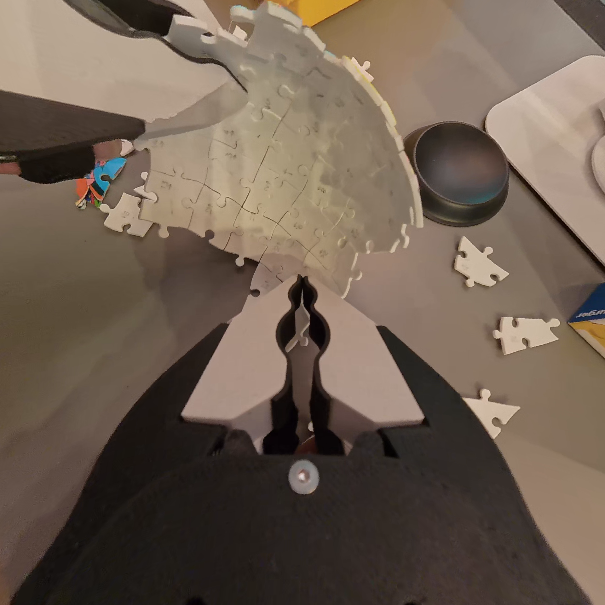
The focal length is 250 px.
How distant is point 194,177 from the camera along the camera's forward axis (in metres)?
0.140

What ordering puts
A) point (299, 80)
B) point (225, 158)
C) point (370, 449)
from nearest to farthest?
point (370, 449), point (299, 80), point (225, 158)

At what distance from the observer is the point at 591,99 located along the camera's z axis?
0.728 feet

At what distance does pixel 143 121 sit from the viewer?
8.3 cm

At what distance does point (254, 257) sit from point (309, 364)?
78 millimetres

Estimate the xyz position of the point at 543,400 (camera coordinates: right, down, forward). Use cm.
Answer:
(15.6, 6.3, 16.4)

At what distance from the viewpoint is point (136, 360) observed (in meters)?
0.154

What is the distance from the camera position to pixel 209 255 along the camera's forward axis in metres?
0.172

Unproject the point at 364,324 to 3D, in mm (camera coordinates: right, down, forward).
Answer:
(23, 8, 96)

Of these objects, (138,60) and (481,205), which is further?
(481,205)

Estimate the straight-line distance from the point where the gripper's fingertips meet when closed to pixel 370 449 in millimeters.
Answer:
108

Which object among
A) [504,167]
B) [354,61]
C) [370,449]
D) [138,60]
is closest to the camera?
[370,449]

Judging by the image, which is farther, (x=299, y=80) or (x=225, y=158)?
(x=225, y=158)

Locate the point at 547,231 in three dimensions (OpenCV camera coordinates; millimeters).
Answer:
(187, -54, 193)

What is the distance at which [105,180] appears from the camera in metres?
0.177

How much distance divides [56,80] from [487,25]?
0.359 m

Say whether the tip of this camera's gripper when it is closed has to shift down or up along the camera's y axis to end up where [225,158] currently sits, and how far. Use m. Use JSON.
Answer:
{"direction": "up", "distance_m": 0.064}

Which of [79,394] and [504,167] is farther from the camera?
[504,167]

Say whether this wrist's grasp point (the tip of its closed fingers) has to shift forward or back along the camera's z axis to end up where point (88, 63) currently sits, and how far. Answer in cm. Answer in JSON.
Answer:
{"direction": "back", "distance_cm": 8.2}

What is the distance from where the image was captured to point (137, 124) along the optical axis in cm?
8.2

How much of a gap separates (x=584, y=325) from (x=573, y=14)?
32.3 cm

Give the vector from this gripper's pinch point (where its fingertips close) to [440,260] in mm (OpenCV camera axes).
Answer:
(98, -15, 30)

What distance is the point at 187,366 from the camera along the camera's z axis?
7.8 cm

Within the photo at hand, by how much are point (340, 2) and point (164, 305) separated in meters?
0.297

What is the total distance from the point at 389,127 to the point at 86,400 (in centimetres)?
20.3

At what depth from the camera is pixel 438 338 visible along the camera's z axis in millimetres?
169

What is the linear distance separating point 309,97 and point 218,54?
0.037m
